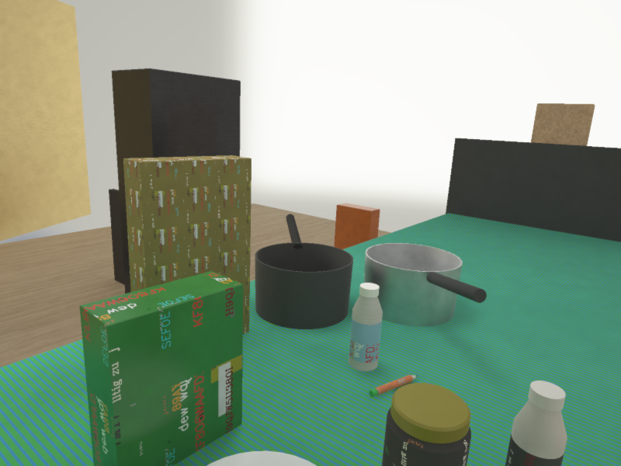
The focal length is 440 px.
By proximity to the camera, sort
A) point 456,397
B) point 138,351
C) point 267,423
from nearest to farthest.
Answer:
1. point 456,397
2. point 138,351
3. point 267,423

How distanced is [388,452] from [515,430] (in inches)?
5.59

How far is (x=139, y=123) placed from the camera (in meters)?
2.13

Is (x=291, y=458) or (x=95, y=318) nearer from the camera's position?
(x=95, y=318)

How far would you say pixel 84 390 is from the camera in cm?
61.8

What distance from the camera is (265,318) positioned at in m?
0.85

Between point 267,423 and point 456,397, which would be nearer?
point 456,397

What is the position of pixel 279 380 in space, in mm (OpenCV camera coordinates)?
(-47, 223, 662)

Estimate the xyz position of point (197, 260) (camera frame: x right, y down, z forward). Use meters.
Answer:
(-0.178, 0.044, 0.694)

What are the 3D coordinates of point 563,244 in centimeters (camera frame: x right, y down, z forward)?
(89.9, 4.0, 155.9)

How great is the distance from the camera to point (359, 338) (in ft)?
2.26

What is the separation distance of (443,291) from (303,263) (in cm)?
31.4

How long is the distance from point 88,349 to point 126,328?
61 millimetres

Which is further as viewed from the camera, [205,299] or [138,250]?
[138,250]

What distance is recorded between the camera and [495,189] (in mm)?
1877

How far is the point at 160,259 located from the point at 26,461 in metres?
0.28

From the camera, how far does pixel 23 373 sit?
649 mm

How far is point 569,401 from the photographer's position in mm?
647

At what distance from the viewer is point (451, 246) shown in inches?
57.36

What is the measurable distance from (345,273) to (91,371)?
1.629ft

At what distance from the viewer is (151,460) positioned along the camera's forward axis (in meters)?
0.47

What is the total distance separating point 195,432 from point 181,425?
0.03 m

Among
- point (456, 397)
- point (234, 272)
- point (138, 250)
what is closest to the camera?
point (456, 397)
